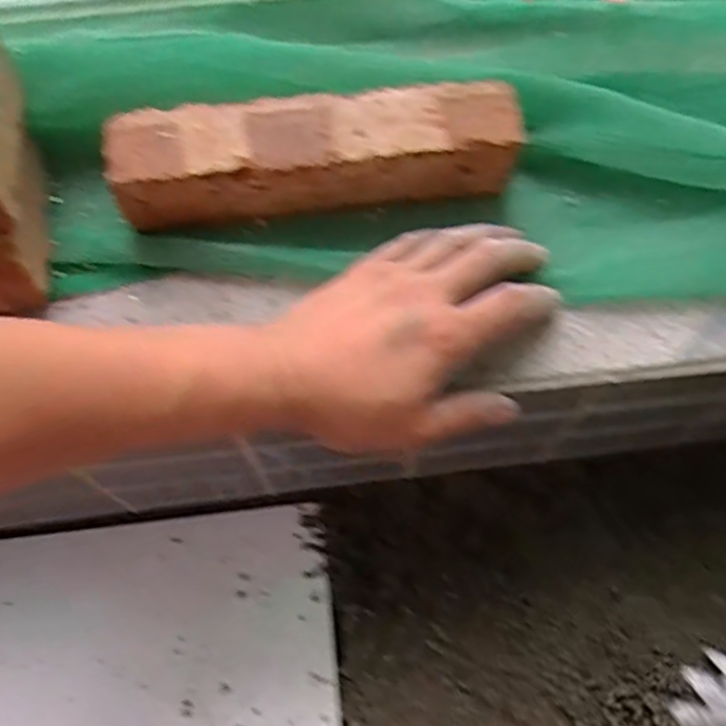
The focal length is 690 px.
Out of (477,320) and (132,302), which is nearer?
(477,320)

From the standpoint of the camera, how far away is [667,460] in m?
0.514

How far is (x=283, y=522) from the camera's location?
497 mm

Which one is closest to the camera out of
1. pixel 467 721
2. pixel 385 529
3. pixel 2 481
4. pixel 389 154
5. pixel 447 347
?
pixel 2 481

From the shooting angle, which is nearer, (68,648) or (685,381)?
(685,381)

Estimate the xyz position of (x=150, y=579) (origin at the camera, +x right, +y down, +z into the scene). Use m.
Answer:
(-0.150, 0.153, 0.486)

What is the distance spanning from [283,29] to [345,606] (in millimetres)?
386

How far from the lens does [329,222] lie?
0.412 m

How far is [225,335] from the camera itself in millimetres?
312

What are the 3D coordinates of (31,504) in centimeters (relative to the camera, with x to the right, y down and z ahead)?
(-22.1, 9.4, 46.0)

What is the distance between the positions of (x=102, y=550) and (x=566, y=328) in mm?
355

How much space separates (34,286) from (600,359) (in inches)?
11.96

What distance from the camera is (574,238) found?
395 millimetres

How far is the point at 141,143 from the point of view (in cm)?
35.6

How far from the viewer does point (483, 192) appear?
406 millimetres

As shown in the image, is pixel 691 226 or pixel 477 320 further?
pixel 691 226

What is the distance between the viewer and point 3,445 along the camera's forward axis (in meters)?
0.260

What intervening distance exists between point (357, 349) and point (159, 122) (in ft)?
0.540

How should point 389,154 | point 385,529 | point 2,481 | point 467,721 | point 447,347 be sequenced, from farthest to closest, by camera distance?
point 385,529, point 467,721, point 389,154, point 447,347, point 2,481

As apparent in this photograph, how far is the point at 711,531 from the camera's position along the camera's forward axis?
19.32 inches

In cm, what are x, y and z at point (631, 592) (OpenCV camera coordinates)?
(18.6, 15.9, 47.9)

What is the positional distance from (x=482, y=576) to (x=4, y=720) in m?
0.331

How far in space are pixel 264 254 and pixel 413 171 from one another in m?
0.094
